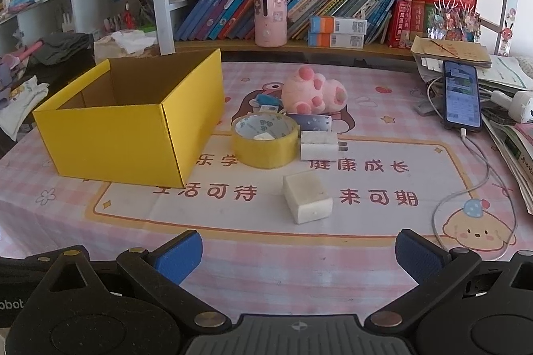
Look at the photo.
For the soft plush to get to the box at [119, 143], it must be dragged across the image to the left.
To reach the block at [307, 197], the box at [119, 143] would have to move horizontally in the image, toward the right.
direction to move the whole phone to reach the soft plush, left or right: left
